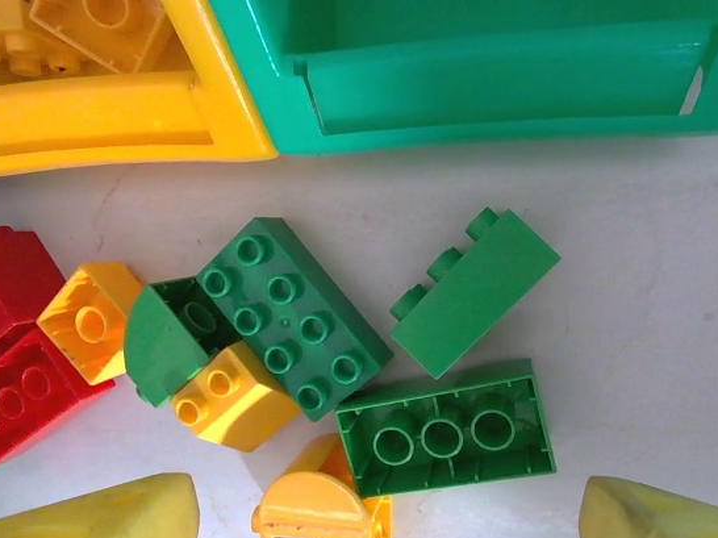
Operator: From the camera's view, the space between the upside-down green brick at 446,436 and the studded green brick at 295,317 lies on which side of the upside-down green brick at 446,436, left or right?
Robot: Left
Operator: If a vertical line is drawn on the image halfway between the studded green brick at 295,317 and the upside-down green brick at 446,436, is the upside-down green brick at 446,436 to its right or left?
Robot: Right
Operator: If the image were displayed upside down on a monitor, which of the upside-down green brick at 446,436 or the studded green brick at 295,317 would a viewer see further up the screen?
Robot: The upside-down green brick
